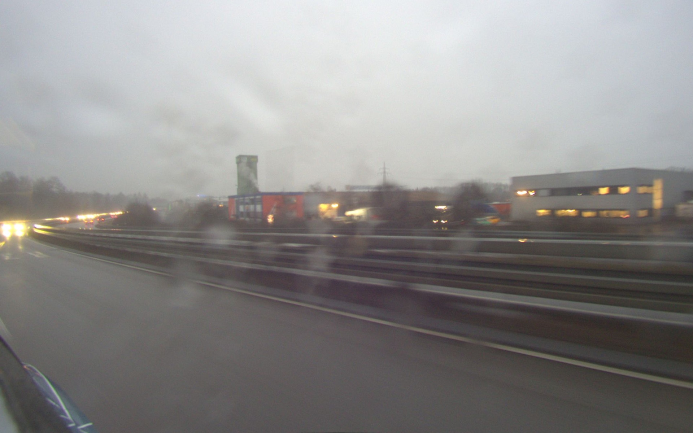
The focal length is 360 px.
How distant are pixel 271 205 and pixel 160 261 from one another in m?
64.6

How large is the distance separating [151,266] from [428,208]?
2212 cm

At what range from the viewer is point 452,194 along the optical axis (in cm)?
4591

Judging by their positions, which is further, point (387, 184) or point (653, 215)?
point (387, 184)

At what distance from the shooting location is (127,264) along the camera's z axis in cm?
1312

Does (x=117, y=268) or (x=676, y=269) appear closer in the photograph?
(x=676, y=269)

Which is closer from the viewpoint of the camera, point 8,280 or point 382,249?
point 382,249

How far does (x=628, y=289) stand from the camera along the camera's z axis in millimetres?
4187

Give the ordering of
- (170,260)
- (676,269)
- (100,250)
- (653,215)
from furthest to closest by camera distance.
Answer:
(653,215)
(100,250)
(170,260)
(676,269)

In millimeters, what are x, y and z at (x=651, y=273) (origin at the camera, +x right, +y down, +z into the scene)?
(3964, 722, 4603)

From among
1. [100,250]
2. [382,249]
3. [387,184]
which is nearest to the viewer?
[382,249]

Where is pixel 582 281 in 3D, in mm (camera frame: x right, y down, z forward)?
(2992, 803, 4468)

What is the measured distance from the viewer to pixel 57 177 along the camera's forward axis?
394cm

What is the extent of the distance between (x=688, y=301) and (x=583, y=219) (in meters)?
22.4

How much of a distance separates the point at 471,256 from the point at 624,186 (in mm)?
67081

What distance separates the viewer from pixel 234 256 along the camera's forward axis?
9688mm

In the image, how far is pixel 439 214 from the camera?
93.3 ft

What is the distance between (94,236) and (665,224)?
33.1m

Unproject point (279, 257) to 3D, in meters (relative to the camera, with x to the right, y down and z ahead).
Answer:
(-1.42, 0.95, 8.28)

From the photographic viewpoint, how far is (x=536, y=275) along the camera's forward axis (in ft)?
16.0

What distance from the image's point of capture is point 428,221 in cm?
2878

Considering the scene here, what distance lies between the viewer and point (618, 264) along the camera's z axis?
455cm

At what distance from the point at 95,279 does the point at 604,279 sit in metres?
11.5
